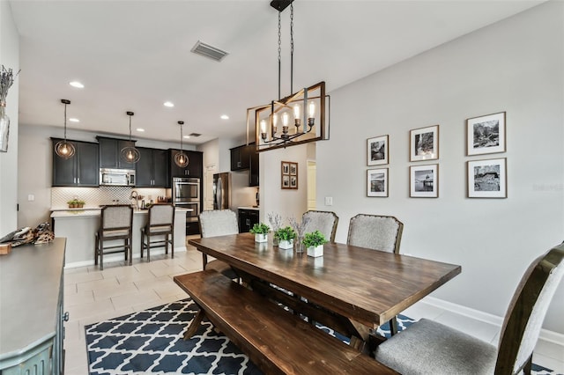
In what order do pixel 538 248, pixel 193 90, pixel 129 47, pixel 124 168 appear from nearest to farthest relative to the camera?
pixel 538 248 < pixel 129 47 < pixel 193 90 < pixel 124 168

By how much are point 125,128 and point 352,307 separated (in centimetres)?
671

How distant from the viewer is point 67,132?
6.26 metres

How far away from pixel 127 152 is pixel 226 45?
374 cm

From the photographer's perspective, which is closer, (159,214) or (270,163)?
(159,214)

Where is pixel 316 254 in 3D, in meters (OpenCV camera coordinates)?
(0.26, 0.51, 1.99)

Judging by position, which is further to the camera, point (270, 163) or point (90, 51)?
point (270, 163)

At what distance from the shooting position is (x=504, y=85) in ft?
7.80

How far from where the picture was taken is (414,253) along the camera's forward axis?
2.99 m

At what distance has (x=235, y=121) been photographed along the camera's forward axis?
18.3 ft

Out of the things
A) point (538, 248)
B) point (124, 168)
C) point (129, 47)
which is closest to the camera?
point (538, 248)

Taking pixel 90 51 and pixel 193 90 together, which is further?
pixel 193 90

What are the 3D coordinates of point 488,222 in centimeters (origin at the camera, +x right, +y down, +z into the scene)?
(193, 33, 246)

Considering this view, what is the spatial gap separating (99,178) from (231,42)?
564 centimetres

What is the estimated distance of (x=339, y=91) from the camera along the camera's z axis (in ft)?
12.6

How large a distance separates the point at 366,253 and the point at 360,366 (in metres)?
0.98

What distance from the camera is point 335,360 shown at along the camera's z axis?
1.27m

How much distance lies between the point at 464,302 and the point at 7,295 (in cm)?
336

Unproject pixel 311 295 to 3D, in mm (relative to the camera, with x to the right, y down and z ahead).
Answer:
(153, 561, 1363)

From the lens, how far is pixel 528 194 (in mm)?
2240

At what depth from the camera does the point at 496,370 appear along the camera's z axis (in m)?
1.06

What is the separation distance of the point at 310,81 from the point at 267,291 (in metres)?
2.72

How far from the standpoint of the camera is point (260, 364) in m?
1.36
